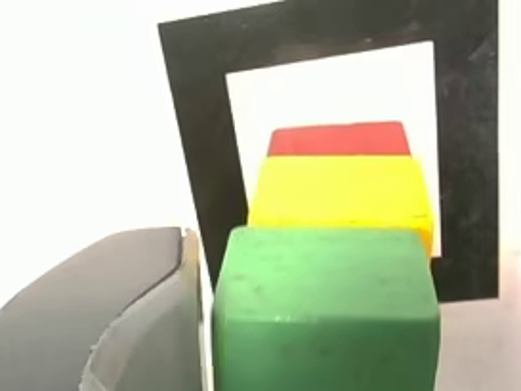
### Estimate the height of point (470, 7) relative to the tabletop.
Approximately 0.0cm

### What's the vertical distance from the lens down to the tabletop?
Approximately 23.0cm

